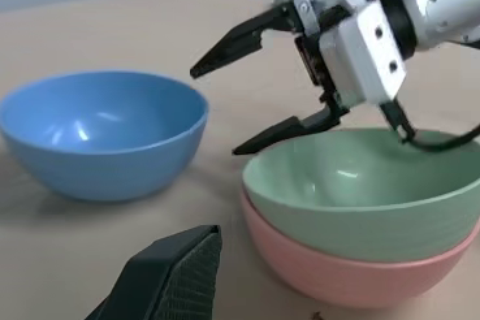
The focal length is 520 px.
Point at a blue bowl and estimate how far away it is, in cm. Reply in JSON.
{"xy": [102, 133], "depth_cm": 39.9}
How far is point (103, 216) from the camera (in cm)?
34.2
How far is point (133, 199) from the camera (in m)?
0.359
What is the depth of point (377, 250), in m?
0.242
